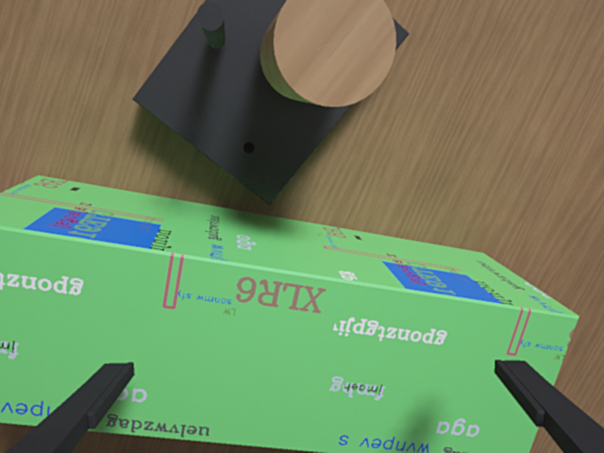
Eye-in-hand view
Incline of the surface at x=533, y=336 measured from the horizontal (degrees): 0
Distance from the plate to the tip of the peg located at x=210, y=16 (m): 0.06
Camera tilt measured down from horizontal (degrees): 73
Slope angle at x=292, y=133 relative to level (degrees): 0
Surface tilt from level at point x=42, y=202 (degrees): 90
